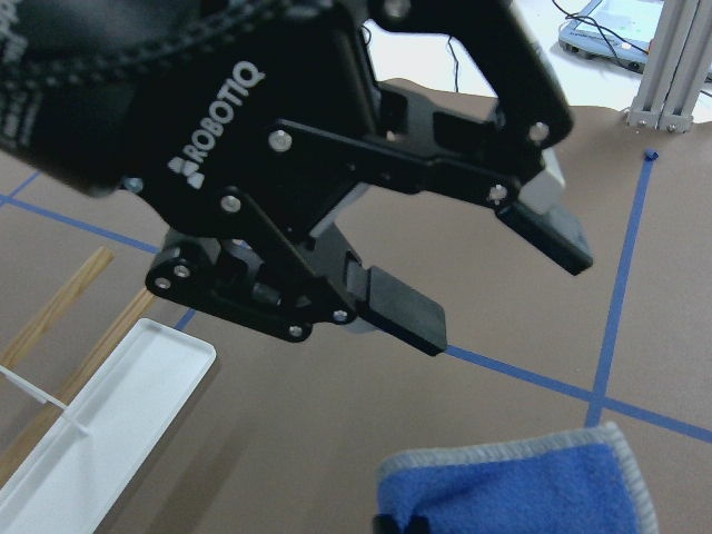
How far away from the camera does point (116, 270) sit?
623 millimetres

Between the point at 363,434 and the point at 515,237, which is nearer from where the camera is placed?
the point at 363,434

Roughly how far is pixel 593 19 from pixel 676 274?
66.0cm

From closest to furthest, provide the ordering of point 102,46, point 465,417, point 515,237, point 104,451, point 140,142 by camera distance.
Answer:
point 102,46 < point 140,142 < point 465,417 < point 104,451 < point 515,237

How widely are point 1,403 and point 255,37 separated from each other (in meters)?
0.563

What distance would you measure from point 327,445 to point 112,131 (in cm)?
37.7

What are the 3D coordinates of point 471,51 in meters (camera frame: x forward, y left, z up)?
(0.114, -0.025, 0.047)

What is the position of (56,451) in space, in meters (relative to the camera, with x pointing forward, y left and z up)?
(0.476, 0.279, -0.172)

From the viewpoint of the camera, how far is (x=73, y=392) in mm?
512

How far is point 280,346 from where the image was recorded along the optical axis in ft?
1.684

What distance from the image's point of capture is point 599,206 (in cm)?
56.5

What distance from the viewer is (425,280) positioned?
0.537 m

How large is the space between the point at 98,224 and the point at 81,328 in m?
0.174

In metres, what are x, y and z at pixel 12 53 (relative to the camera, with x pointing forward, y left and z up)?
(0.098, 0.066, 0.041)

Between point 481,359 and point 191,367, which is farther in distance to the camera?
point 191,367

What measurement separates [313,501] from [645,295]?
0.355 m

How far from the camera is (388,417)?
1.471ft

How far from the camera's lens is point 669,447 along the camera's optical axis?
0.397 metres

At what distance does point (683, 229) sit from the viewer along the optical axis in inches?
20.73

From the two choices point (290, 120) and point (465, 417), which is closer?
point (290, 120)

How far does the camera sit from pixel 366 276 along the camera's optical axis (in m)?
0.184

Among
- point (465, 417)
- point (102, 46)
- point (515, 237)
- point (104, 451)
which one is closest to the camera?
point (102, 46)

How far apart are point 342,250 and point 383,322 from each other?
0.094ft
